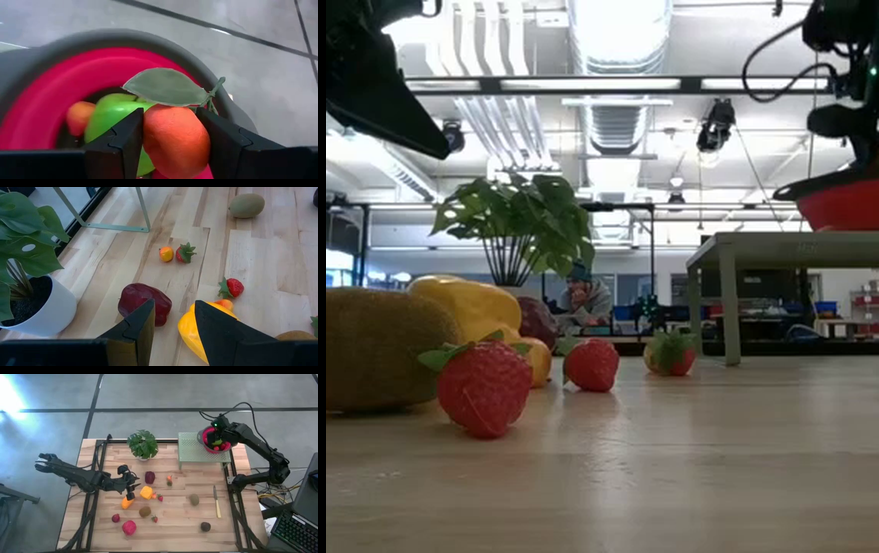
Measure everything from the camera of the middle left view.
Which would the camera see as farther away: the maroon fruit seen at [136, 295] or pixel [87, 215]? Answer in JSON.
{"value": "pixel [87, 215]"}
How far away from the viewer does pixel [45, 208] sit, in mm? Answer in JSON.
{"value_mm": 206}
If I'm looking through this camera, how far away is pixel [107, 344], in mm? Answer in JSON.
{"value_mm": 35}
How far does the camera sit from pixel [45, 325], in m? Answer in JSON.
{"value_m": 0.248}
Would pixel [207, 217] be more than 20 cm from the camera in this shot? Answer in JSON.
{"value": true}
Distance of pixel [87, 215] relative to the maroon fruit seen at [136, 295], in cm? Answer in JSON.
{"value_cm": 37.2}
